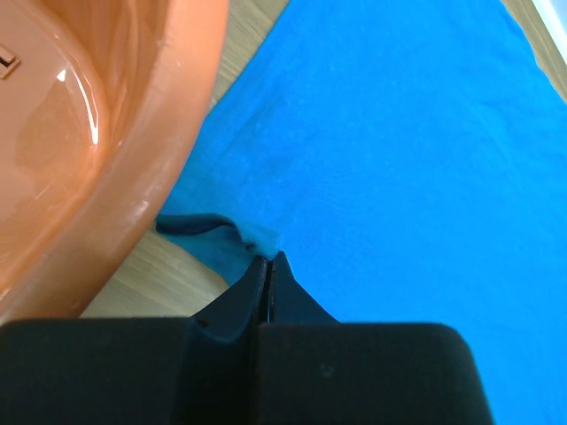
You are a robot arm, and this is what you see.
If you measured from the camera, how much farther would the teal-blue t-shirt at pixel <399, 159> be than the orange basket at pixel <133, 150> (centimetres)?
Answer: 20.5
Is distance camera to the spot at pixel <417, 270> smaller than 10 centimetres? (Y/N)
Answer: N.
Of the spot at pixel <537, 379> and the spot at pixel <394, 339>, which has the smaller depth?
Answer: spot at pixel <394, 339>
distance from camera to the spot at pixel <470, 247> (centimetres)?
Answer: 33.1
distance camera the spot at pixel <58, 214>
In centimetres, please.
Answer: 17.8
